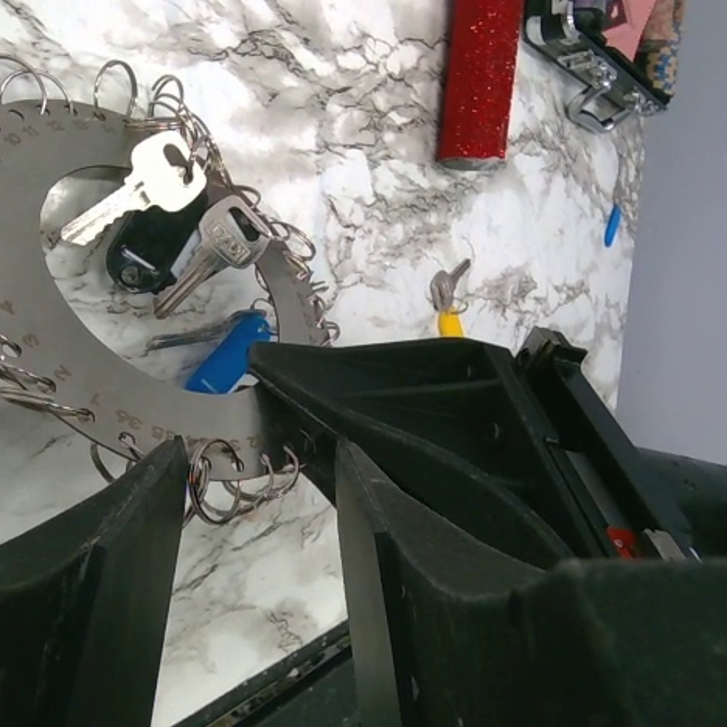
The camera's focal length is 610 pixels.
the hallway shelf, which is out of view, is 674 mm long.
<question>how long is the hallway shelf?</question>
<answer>the hallway shelf is 674 mm long.</answer>
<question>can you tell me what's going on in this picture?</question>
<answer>a black gripper is at a large numbered metal key ring with keys on a marble-patterned surface, with a glittery red cylinder and a few other small items nearby.</answer>
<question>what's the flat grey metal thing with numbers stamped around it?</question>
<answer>it's a big metal key ring with small wire rings along its edge.</answer>
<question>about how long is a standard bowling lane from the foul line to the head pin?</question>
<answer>it's about 60 feet, or roughly 18 metres.</answer>
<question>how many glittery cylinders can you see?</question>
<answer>just one</answer>
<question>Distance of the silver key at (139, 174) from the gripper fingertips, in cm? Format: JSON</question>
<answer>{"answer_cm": 11.1}</answer>
